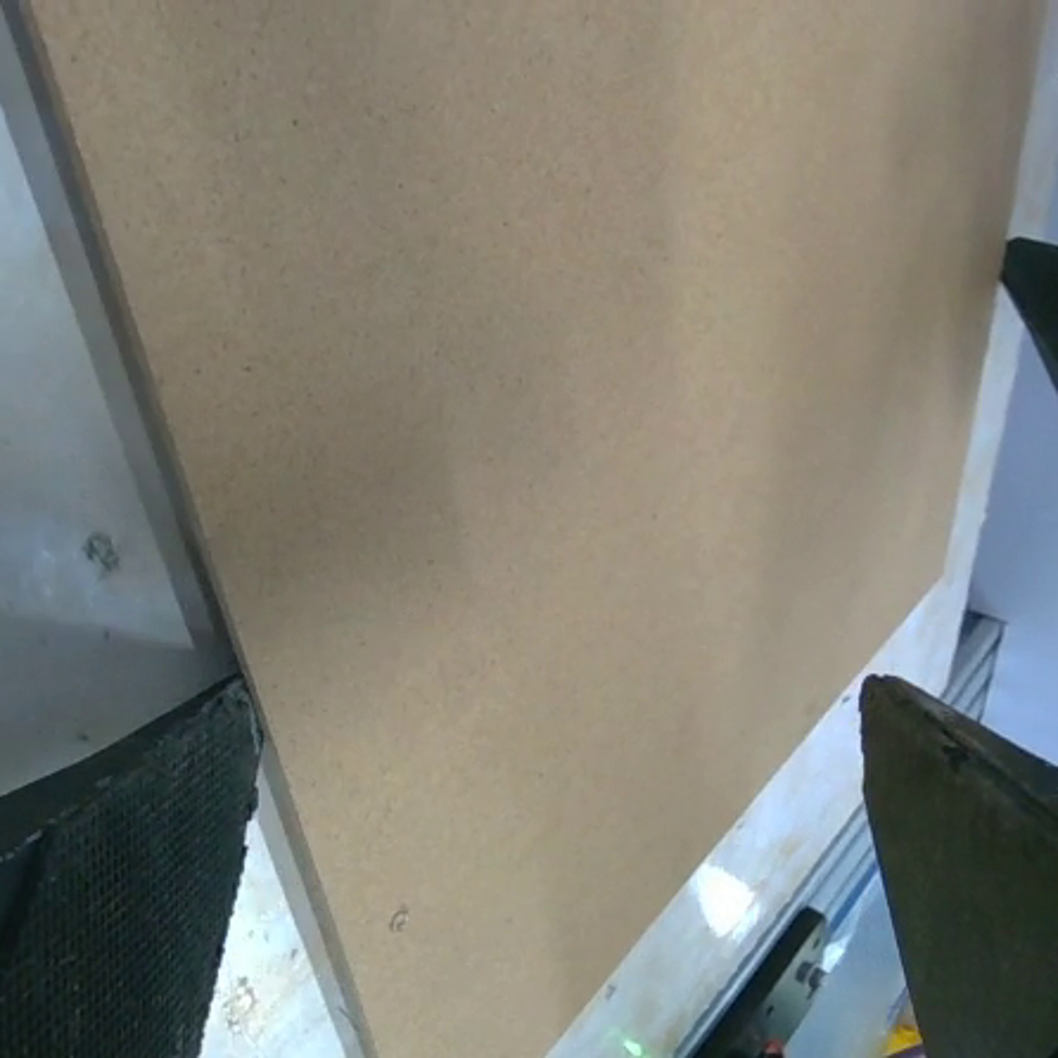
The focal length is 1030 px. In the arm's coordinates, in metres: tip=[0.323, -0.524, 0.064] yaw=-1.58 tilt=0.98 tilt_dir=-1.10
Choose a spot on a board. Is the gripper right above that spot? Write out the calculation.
Board: at (549, 259)
Going straight down, the gripper lands at: (373, 619)
Gap right in the image ≈ 0.043 m
Gap up in the image ≈ 0.053 m
Image right, in the arm's axes = (cos(yaw), sin(yaw)) = (cos(-1.58), sin(-1.58)) = (-0.009, -1.000)
Image up, in the arm's axes = (-sin(yaw), cos(yaw)) = (1.000, -0.009)
Move = gap right × image right + gap up × image up = 0.043 × (-0.009, -1.000) + 0.053 × (1.000, -0.009) = (0.053, -0.043) m
Goal = tip + move = (0.323, -0.524) + (0.053, -0.043) = (0.376, -0.567) m
Length of the move = √(0.053² + (-0.043)²) = 0.068 m
Lined up (within 0.02 m)? 0.068 ≥ 0.02, so no
